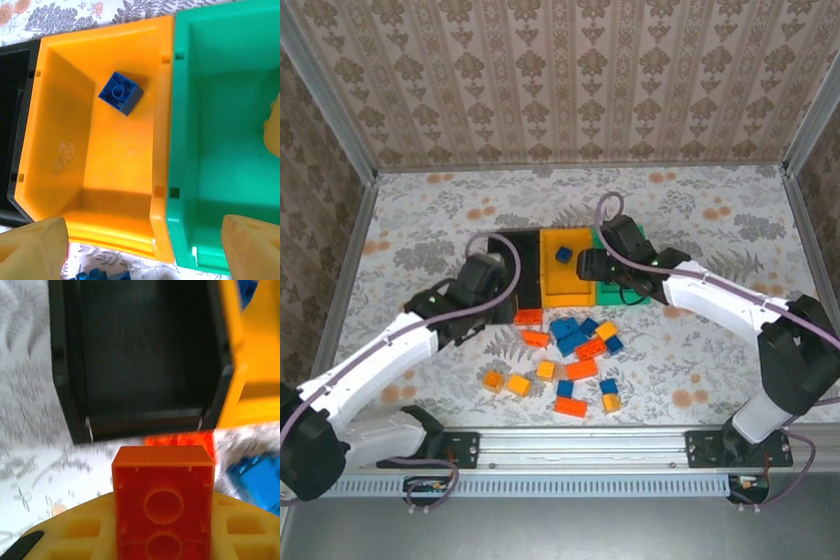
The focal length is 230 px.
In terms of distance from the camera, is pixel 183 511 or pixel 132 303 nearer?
pixel 183 511

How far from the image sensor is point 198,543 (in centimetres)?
6.5

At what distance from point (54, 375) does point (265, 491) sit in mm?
193

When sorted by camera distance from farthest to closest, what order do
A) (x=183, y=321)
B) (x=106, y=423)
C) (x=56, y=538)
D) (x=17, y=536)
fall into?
1. (x=183, y=321)
2. (x=17, y=536)
3. (x=106, y=423)
4. (x=56, y=538)

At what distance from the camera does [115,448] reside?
0.216 metres

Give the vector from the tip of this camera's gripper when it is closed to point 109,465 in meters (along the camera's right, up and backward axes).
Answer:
(-0.037, -0.007, -0.120)

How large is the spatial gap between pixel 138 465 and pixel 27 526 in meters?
0.186

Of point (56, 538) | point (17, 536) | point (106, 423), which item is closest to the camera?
point (56, 538)

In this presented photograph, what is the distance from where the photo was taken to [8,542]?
0.649 ft

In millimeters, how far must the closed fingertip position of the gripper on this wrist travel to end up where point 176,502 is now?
31

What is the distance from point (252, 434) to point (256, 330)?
11.8 centimetres

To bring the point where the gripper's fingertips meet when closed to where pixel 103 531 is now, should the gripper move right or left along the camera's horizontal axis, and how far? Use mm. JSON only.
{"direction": "left", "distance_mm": 20}

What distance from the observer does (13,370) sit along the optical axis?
0.712 ft

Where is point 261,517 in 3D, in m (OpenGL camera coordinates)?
(0.037, -0.030, -0.066)

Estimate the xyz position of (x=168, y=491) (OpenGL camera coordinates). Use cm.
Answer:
(0.8, -2.1, -6.4)

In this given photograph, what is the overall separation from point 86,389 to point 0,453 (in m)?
0.092

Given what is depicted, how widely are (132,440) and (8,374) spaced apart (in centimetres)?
12.8

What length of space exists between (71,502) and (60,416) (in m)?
0.078

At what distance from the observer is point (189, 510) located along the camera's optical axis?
6.5 cm

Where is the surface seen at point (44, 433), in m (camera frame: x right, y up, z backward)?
(-0.086, -0.012, -0.212)

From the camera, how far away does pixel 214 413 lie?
180 millimetres

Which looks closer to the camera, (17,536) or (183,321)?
(17,536)

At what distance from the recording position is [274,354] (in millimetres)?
243

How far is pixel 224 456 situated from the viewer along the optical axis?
22.5cm

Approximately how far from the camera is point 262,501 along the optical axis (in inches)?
7.51

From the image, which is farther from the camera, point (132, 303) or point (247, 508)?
point (132, 303)

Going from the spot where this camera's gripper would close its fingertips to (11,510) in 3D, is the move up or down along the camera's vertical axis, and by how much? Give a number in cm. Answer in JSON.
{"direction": "down", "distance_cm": 4.2}
